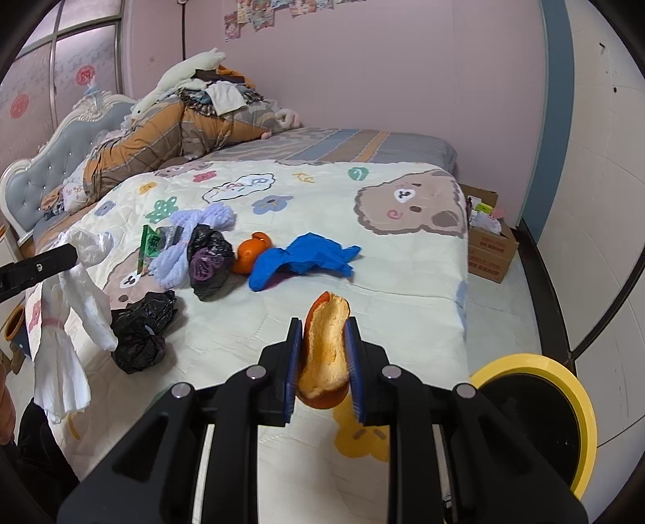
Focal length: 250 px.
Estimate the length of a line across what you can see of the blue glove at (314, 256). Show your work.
Real size ~ 12.9 cm
Edge pixels: (253, 266), (360, 250)
Size in pixels = sqrt((360 - 253)**2 + (266 - 250)**2) = 108 px
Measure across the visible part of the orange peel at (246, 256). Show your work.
Real size ~ 6.7 cm
Edge pixels: (233, 272), (265, 233)
Size in pixels = sqrt((265 - 233)**2 + (272 - 233)**2) = 50 px
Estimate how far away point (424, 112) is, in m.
1.25
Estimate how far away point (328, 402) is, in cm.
10.2
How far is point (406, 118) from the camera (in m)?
1.32
